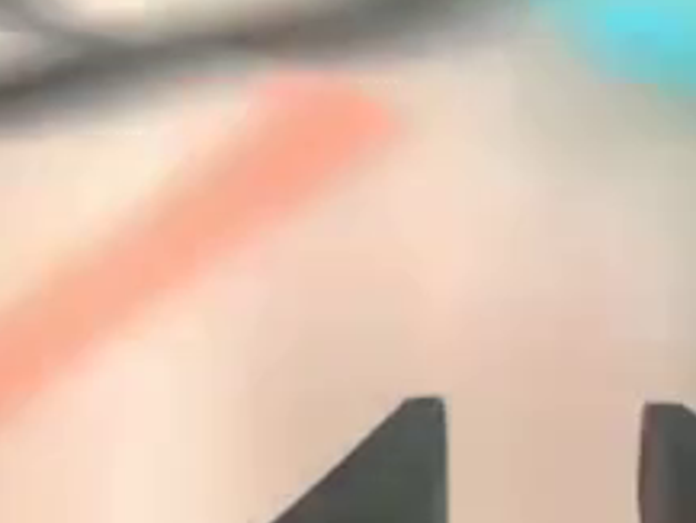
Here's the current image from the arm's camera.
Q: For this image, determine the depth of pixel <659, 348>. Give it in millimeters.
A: 209 millimeters
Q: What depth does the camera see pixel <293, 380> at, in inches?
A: 8.7 inches
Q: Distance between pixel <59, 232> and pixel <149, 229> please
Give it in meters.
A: 0.020 meters
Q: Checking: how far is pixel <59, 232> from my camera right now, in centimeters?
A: 23.2 centimeters
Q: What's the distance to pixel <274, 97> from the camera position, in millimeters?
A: 225 millimeters
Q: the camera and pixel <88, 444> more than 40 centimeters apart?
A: Nope
